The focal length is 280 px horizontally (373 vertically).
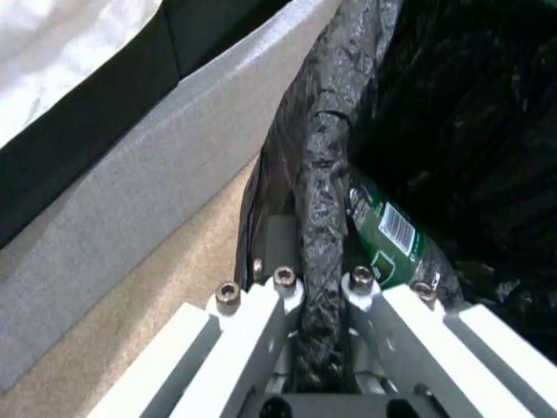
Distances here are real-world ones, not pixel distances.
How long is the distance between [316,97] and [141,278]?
46.6 centimetres

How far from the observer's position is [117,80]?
1.100 ft

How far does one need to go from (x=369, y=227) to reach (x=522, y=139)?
106 mm

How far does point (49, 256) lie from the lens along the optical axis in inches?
13.95

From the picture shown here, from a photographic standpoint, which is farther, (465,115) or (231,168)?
(231,168)

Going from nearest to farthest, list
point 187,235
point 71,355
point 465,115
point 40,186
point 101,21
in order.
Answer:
point 465,115 → point 101,21 → point 40,186 → point 71,355 → point 187,235

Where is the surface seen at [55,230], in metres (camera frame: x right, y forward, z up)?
(-0.276, 0.347, -0.021)

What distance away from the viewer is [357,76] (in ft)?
0.35

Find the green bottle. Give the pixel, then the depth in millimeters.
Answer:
(387, 235), 196 millimeters

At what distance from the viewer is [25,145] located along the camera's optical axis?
0.27 meters

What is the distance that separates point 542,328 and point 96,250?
0.50 metres

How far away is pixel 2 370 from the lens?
37.0 centimetres

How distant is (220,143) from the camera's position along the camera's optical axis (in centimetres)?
51.5

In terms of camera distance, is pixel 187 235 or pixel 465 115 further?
pixel 187 235

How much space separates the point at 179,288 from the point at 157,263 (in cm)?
5.9

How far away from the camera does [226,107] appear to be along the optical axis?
1.608 ft

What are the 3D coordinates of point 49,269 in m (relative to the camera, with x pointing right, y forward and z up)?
(-0.297, 0.363, -0.060)

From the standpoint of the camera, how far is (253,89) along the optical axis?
527 mm
